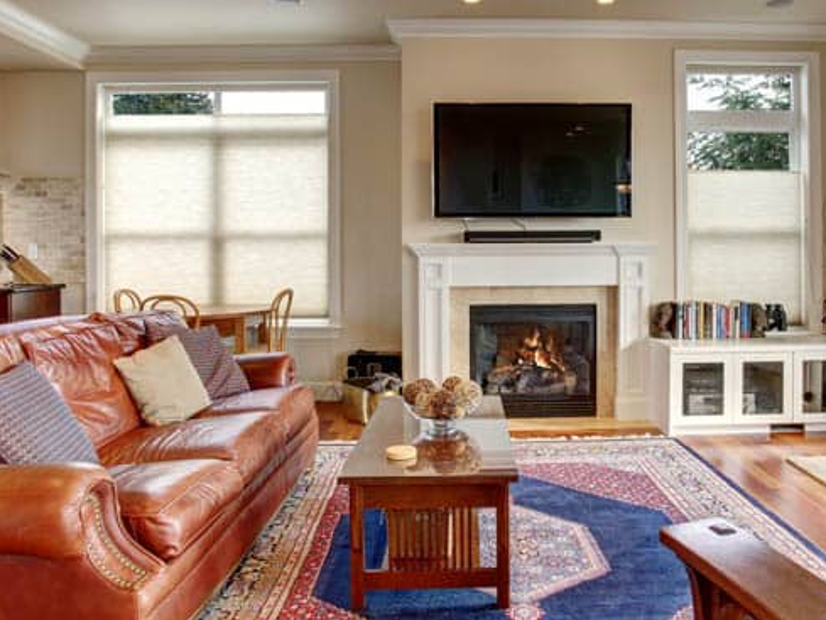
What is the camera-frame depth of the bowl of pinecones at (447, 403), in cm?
251.4
